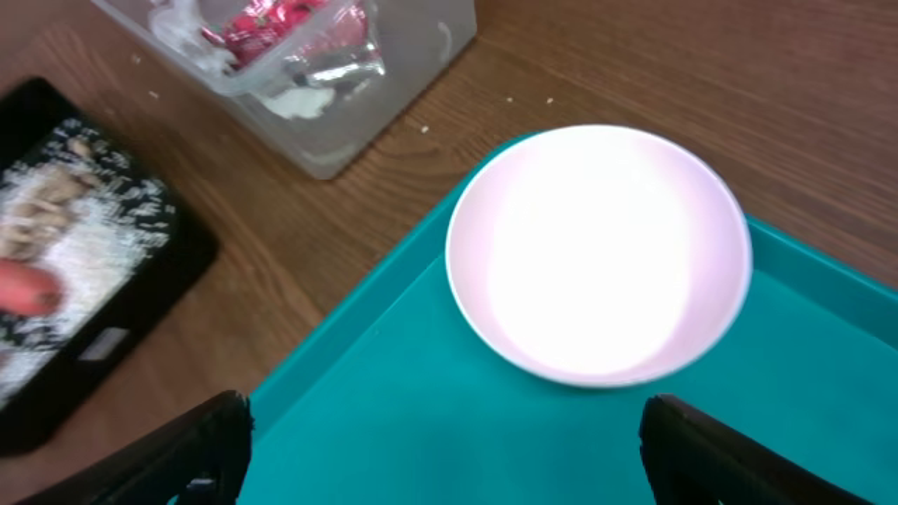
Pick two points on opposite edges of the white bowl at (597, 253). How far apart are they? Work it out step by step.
True span ~ 11.9 cm
Edges: (445, 256), (751, 256)
Span in the image = 751 - 445 = 306 px
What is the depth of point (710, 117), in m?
0.258
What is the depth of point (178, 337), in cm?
27.7
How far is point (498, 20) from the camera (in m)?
0.337
